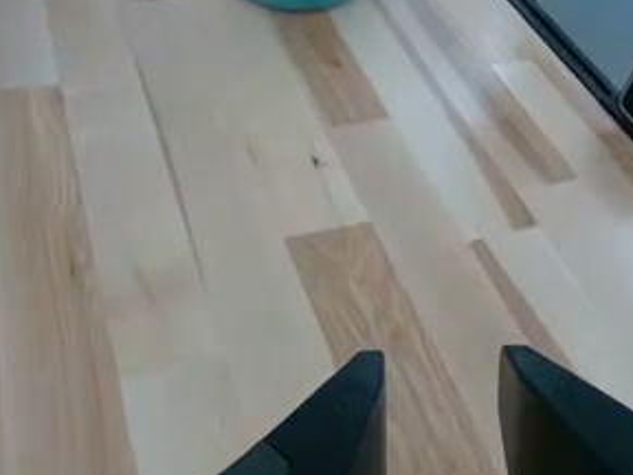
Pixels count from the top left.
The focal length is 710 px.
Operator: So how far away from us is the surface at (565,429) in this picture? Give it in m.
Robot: 0.075 meters.
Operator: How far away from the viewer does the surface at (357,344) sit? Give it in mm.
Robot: 314 millimeters.
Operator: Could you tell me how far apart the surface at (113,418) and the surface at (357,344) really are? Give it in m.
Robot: 0.105 meters.
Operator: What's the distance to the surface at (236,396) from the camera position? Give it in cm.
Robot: 29.2 centimeters.
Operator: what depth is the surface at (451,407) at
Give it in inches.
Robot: 11.6 inches.
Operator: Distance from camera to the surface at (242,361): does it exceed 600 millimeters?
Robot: No.
